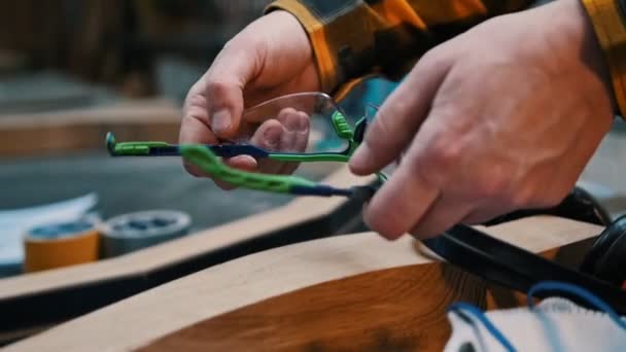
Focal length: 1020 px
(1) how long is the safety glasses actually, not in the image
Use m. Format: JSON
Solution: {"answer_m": 0.150}
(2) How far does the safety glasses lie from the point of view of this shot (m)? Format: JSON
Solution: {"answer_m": 0.610}
